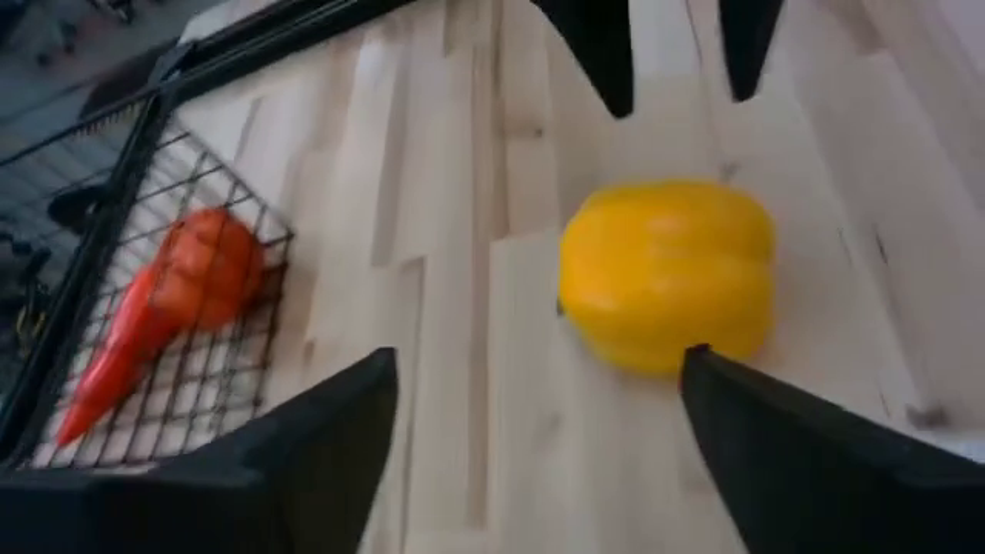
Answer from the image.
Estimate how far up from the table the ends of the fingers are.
0.13 m
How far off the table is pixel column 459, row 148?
0.00 m
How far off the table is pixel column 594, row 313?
0.06 m
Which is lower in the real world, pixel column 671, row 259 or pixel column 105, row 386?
Pixel column 105, row 386
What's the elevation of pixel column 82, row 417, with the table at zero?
0.02 m
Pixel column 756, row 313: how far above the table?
0.05 m
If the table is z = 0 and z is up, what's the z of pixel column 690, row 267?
0.07 m
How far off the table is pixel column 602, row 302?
0.06 m
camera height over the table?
0.23 m
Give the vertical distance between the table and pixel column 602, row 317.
0.06 m
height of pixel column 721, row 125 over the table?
0.00 m
